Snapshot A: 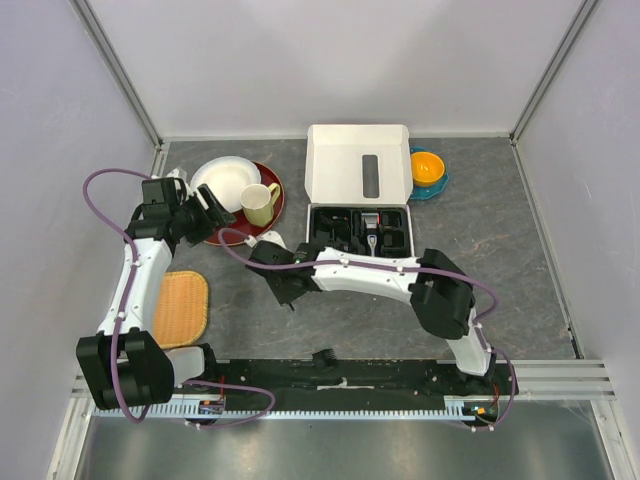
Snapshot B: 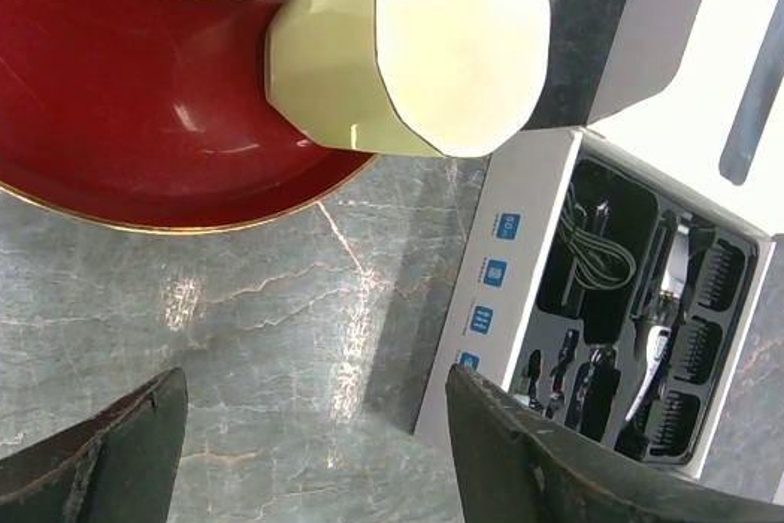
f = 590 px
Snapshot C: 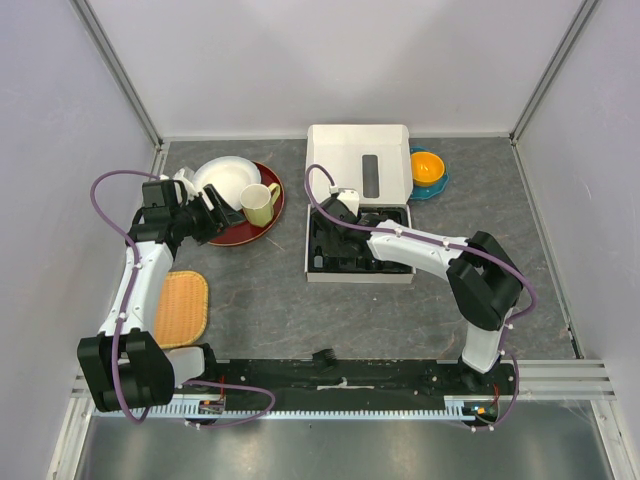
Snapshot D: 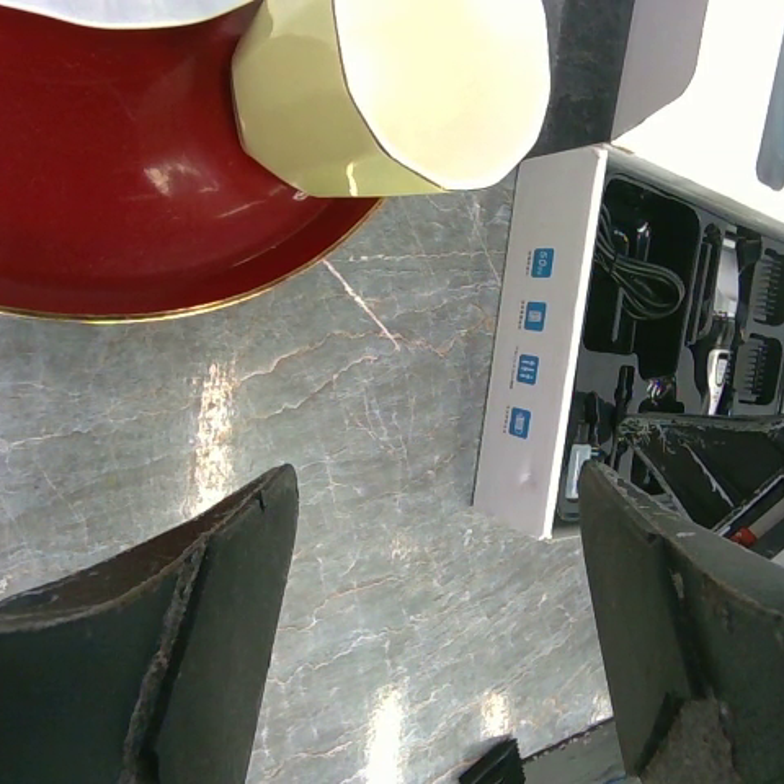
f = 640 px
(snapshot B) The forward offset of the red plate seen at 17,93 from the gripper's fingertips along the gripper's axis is 13.4 cm.
